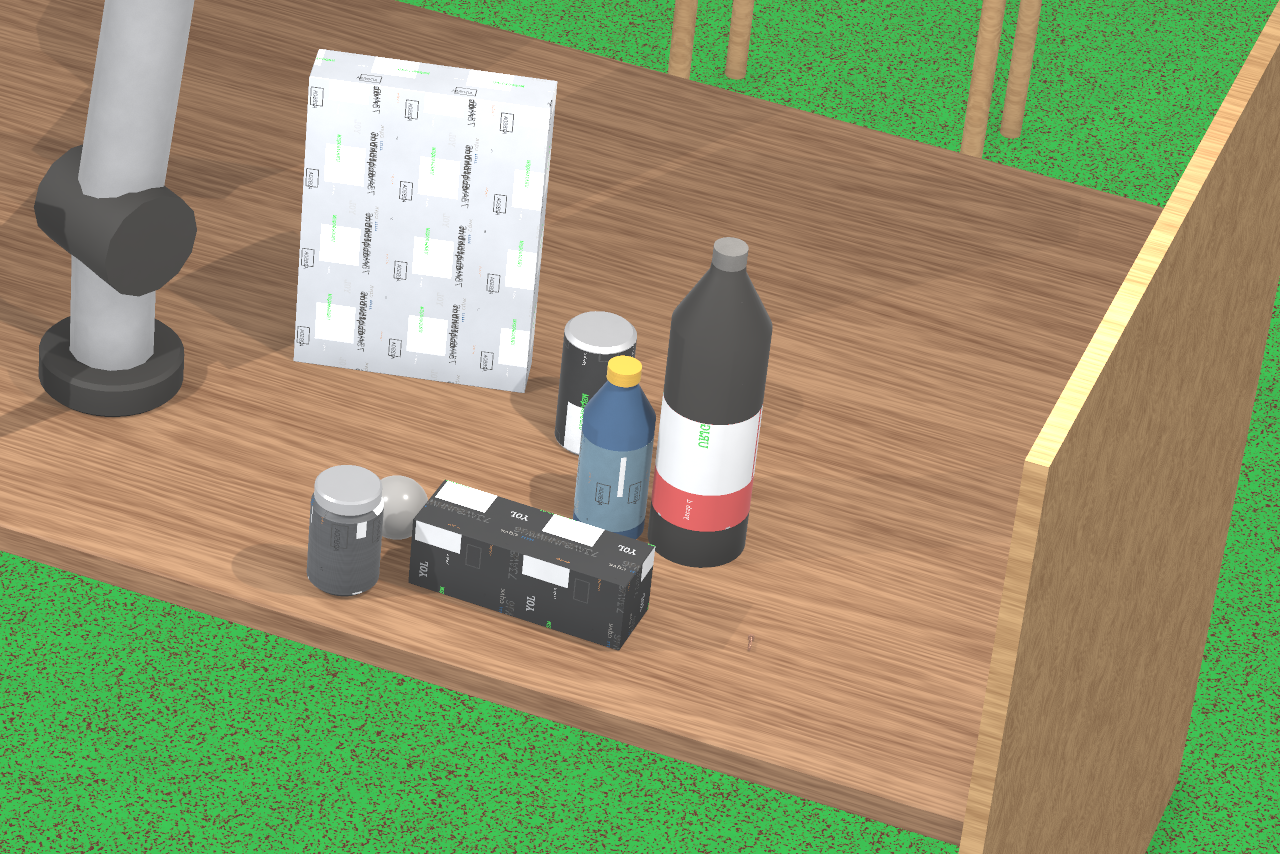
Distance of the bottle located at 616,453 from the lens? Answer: 4.03 metres
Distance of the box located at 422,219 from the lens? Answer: 4.17 metres
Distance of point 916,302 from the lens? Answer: 4.45 metres
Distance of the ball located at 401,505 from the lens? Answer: 4.03 metres
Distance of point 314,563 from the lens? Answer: 3.98 metres
